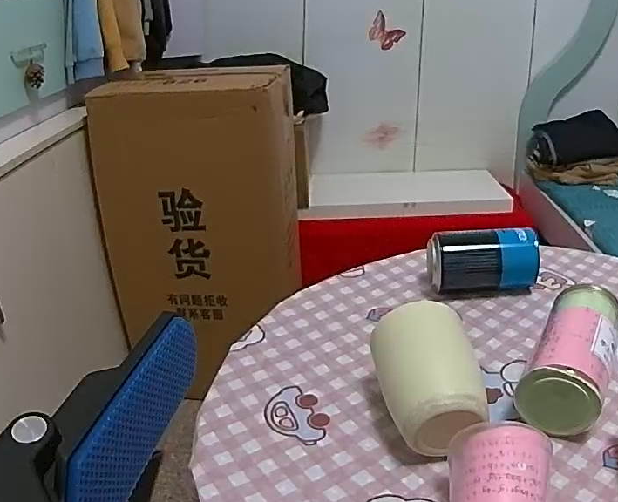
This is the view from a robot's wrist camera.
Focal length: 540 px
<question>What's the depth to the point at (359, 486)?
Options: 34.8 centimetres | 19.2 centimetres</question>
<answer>34.8 centimetres</answer>
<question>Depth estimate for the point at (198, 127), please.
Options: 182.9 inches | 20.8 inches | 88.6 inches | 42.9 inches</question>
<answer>42.9 inches</answer>
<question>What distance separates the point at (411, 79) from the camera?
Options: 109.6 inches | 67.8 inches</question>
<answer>67.8 inches</answer>
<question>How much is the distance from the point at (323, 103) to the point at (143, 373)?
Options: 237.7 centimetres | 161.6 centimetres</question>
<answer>161.6 centimetres</answer>
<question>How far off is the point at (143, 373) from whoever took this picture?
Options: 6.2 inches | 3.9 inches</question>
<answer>3.9 inches</answer>
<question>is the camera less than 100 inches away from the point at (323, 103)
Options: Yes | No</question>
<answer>Yes</answer>
